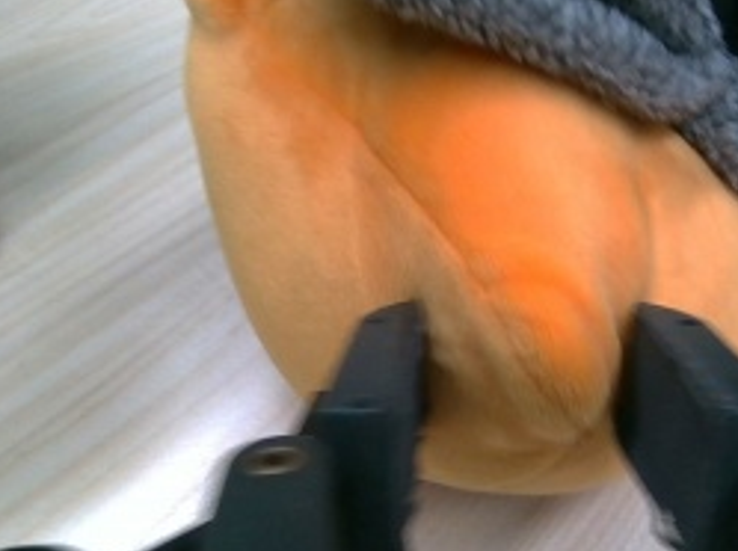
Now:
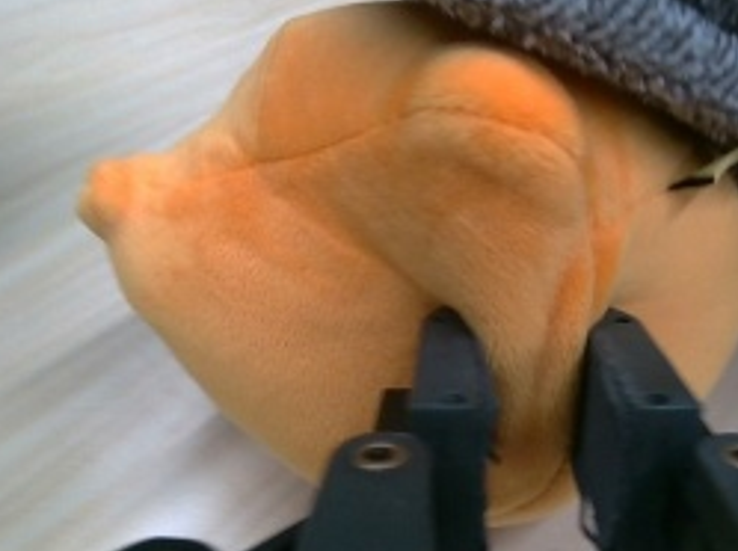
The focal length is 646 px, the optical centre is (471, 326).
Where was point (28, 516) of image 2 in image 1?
[112, 405]
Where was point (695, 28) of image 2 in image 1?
moved
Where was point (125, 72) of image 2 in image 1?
[163, 14]
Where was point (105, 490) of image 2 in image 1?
[178, 382]
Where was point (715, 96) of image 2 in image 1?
moved
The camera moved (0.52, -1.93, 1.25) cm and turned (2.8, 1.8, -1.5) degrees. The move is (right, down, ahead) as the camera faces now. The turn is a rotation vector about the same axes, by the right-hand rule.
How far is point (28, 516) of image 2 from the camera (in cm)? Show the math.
In image 1: (112, 405)
Lens distortion: small
Without the rotation = (112, 405) rotated by (-2.8, -1.8, 1.5) degrees = (80, 429)
Shift in y = 429 - 516 = -87 px
Pixels from centre = 429 - 326 = 103 px
Depth = (focal length · move down - pixels from centre · move ahead) / shift = (646 · (-1.93) - 103 · 1.25) / (-87) = (-1246.78 - 128.75) / (-87) = -1375.53 / (-87) = 15.8 cm
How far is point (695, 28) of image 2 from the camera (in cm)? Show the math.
In image 1: it moved, so can't triangulate
Depth ≈ 9.8 cm
